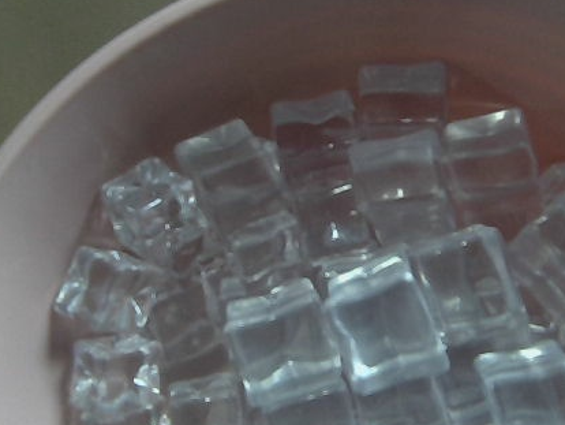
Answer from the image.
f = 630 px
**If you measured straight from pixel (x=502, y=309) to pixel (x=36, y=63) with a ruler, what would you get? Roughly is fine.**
about 0.18 m

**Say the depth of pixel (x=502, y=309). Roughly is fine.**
about 0.16 m

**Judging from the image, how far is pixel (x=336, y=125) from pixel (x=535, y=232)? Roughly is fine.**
about 0.06 m

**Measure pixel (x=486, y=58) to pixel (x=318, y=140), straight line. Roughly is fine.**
about 0.05 m

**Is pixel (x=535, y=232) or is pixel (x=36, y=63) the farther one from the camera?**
pixel (x=36, y=63)

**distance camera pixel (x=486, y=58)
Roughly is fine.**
about 0.15 m

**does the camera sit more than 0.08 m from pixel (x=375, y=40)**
yes

